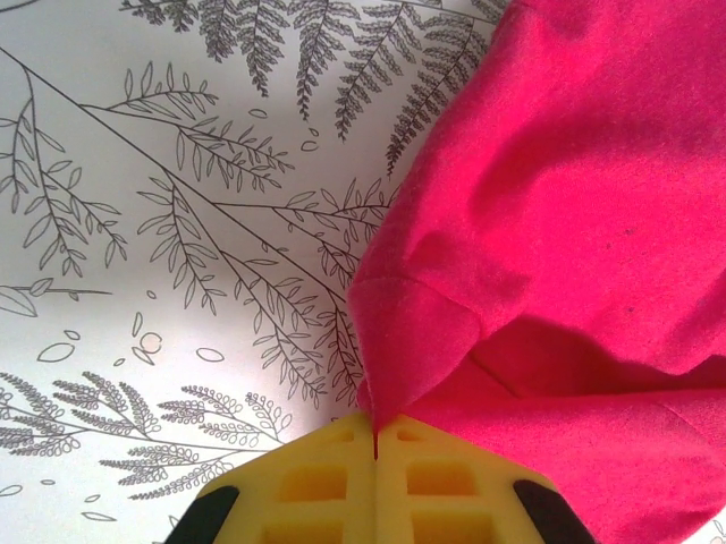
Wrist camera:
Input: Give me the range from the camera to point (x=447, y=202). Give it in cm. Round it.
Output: 13 cm
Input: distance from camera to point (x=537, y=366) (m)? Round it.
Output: 0.15 m
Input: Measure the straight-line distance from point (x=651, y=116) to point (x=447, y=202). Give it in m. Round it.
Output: 0.08 m
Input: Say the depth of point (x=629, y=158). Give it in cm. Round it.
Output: 14 cm
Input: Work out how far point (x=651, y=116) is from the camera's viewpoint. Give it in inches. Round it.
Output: 6 in
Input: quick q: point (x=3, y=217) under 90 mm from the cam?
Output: no
